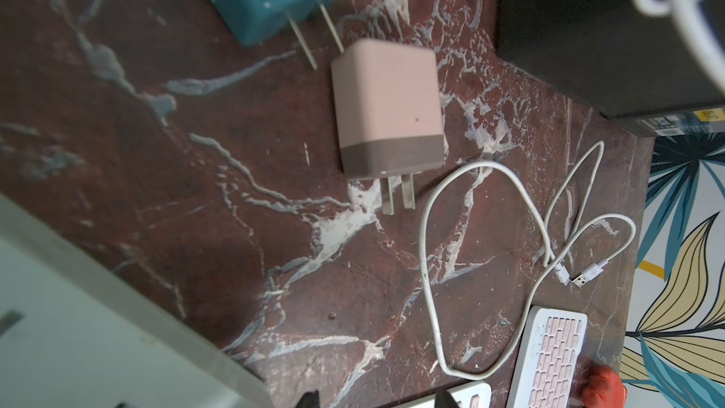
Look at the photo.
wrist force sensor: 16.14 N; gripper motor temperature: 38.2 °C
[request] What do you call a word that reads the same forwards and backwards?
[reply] A word that reads the same in both directions is called a palindrome.
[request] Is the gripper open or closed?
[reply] It looks open.
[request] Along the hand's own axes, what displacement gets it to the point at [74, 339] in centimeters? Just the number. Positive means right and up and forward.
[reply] [-6.9, +3.9, -1.3]
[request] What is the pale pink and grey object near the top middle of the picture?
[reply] It is a plug-in power adapter with two flat metal prongs.
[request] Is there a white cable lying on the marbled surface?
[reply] Yes, a white cable is lying on the marbled surface.
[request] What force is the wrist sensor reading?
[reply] The wrist force sensor reads 16.14 N.
